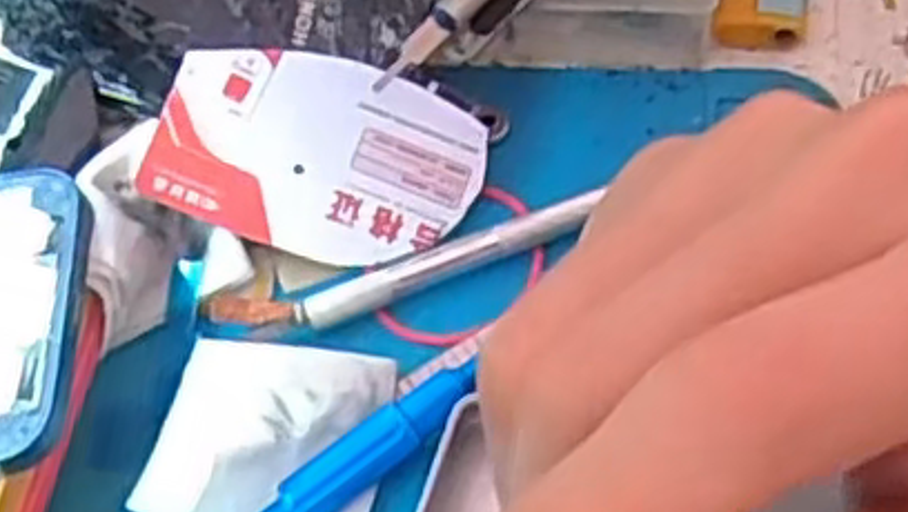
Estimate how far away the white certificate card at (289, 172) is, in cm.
31.5
